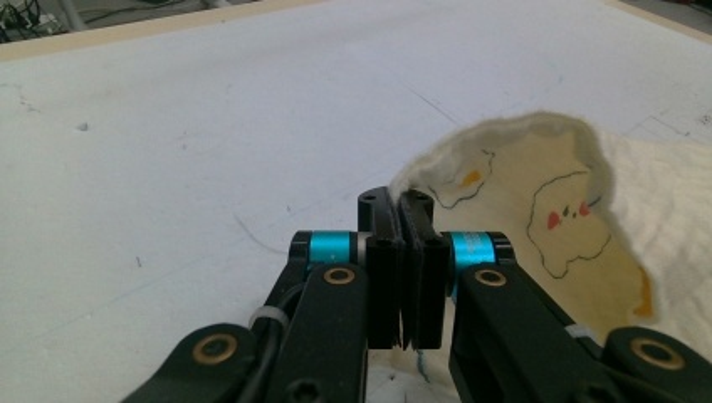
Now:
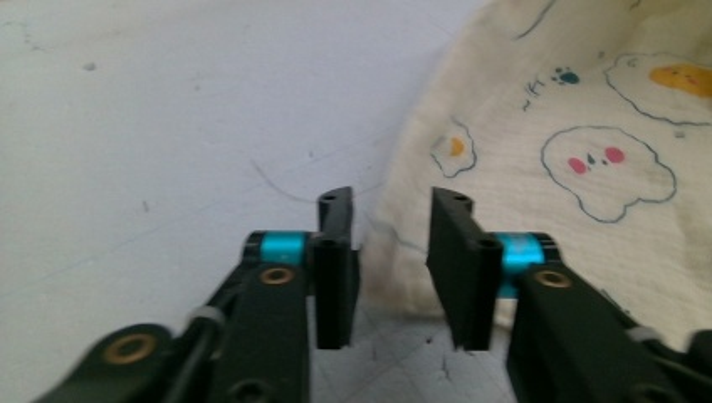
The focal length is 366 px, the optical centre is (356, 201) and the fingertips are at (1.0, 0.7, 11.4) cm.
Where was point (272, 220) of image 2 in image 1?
[254, 272]
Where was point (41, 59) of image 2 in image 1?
[36, 120]
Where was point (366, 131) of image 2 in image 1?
[338, 186]
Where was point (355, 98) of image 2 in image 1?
[328, 155]
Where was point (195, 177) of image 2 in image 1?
[184, 232]
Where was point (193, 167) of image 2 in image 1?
[182, 223]
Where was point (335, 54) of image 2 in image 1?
[310, 113]
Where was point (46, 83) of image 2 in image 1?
[41, 144]
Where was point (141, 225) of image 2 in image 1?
[135, 280]
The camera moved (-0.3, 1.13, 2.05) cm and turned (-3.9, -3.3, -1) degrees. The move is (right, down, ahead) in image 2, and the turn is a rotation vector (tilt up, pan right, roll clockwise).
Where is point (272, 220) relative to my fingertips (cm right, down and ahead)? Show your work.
In image 1: (254, 272)
Lens distortion: small
Corrected for the turn = (254, 272) rotated by (3.9, 3.3, 1) degrees = (276, 244)
Parallax in y = 244 - 220 = 24 px
Pixels from centre = 244 - 201 = 43 px
Depth = (focal length * move down - pixels from centre * move ahead) / parallax = (366 * 1.13 - 43 * 2.05) / 24 = (413.58 - 88.15) / 24 = 325.43 / 24 = 13.6 cm
Right of the camera = (x - centre x) * depth / focal length = (272 - 356) * 13.6 / 366 = -3.1 cm
Down from the camera = (y - centre y) * depth / focal length = (220 - 201) * 13.6 / 366 = 0.7 cm
From the fingertips = (right, down, depth) - fingertips = (-3.1, 0.7, 13.6) - (1.0, 0.7, 11.4) = (-4.1, 0.0, 2.2) cm
Between the fingers? no
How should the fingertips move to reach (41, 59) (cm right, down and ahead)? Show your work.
In image 1: (36, 120)
Lens distortion: small
Corrected for the turn = (36, 120) rotated by (3.9, 3.3, 1) degrees = (68, 93)
Parallax in y = 93 - 59 = 34 px
Pixels from centre = 93 - 201 = -108 px
Depth = (focal length * move down - pixels from centre * move ahead) / parallax = (366 * 1.13 - (-108) * 2.05) / 34 = (413.58 - (-221.4)) / 34 = 634.98 / 34 = 18.7 cm
Right of the camera ≈ -16.3 cm
Down from the camera ≈ -7.3 cm
From the fingertips = (right, down, depth) - fingertips = (-16.3, -7.3, 18.7) - (1.0, 0.7, 11.4) = (-17.3, -8.0, 7.3) cm
Between the fingers? no
